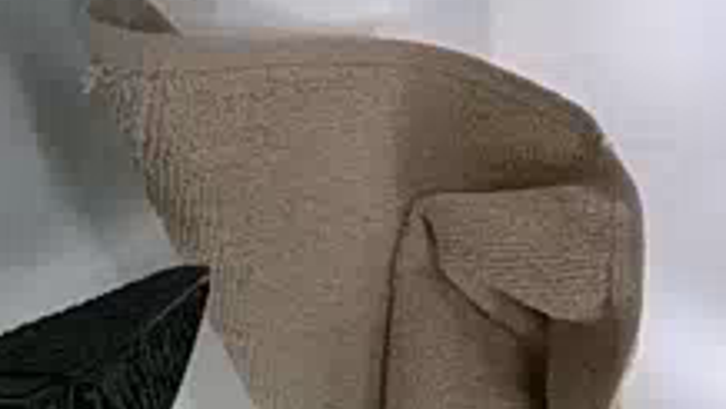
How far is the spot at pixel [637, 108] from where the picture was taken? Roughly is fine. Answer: 0.42 metres
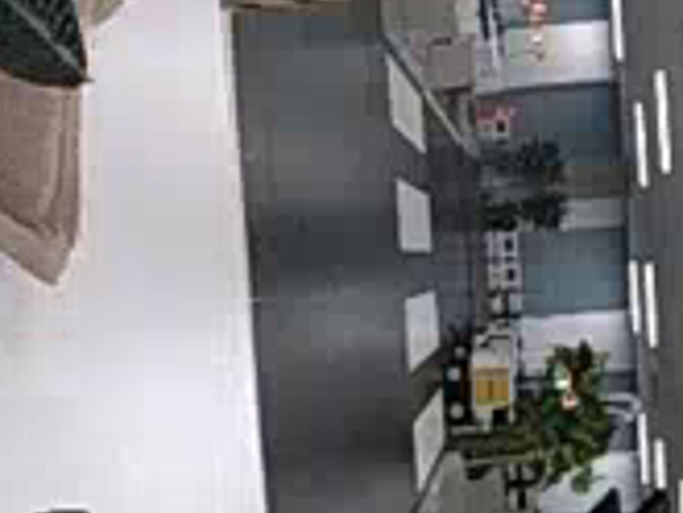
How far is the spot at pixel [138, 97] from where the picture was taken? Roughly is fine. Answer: 0.54 metres
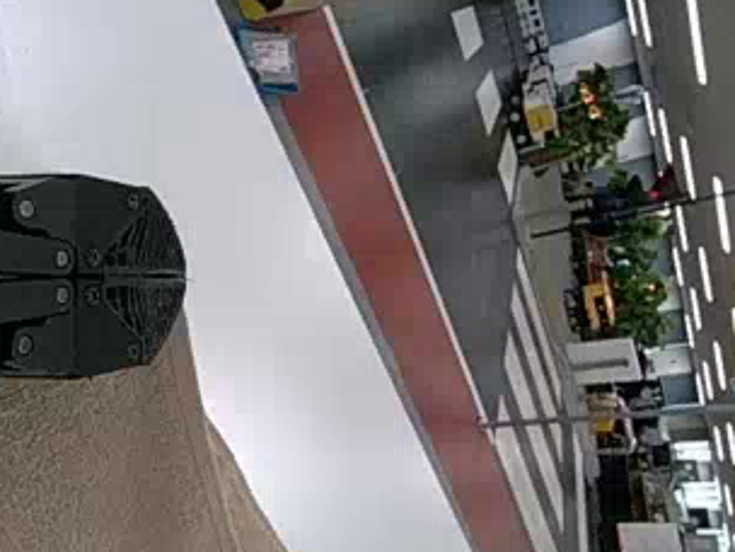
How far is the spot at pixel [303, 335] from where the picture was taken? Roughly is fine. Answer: 0.49 metres
